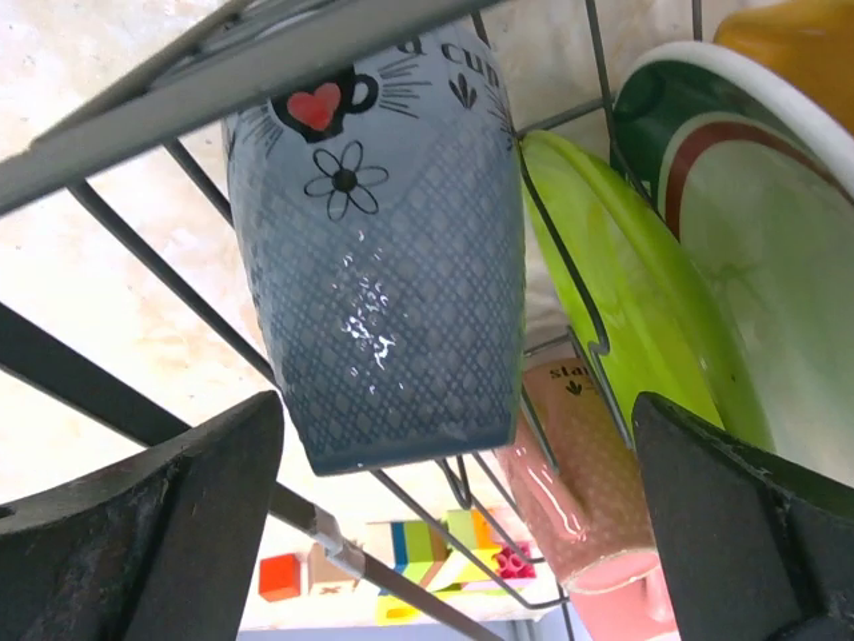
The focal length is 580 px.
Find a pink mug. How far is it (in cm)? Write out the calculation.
Position in the image: (581, 506)
Edges: (530, 369), (618, 587)
Size in pixels = sqrt((618 - 530)**2 + (587 - 369)**2) = 235 px
Physical size ~ 10.0 cm
Distance = focal length * physical size / size in pixels = 580 * 10.0 / 235 = 24.7 cm
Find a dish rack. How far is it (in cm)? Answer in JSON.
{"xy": [227, 66], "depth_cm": 6.4}
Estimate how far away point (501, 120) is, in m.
0.12
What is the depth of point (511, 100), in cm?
19.3
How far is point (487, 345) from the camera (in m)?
0.12
